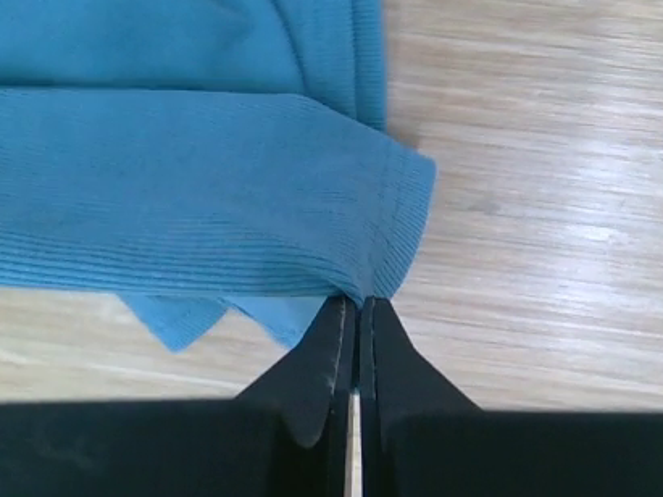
1. Is point 116,97 farther from the camera than point 358,299? Write 1 for yes and 0 for no.
1
2. Point 116,97 and point 358,299: distance in centimetres? Round it.
10
3. I need to know which of point 246,288 and point 607,378 is farther from the camera.
point 607,378
4. Determine whether point 304,350 or point 444,299 is closer to the camera.
point 304,350
